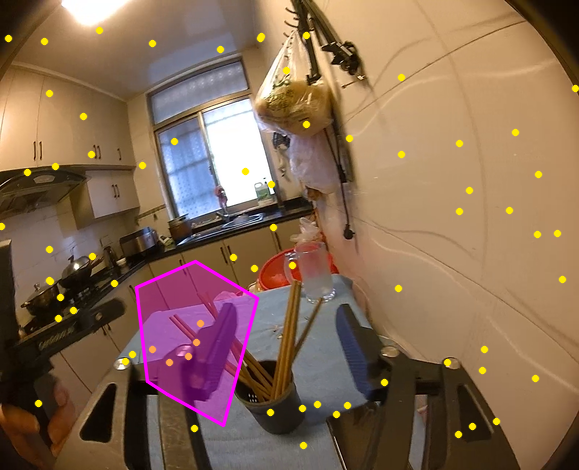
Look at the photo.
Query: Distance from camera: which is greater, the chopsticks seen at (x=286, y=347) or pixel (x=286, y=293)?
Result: Pixel (x=286, y=293).
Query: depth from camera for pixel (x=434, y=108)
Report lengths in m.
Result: 0.199 meters.
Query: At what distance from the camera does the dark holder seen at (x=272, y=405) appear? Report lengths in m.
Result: 0.217 meters.
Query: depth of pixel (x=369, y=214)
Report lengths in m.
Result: 0.572 meters.
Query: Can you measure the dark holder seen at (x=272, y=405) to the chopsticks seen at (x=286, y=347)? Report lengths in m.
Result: 0.079 meters.
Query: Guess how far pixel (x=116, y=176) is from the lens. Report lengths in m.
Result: 1.591 meters.
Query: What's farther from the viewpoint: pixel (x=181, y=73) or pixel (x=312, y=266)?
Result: Pixel (x=181, y=73).
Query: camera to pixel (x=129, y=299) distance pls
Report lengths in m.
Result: 1.265 meters.
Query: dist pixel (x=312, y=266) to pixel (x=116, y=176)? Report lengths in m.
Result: 2.120 meters.
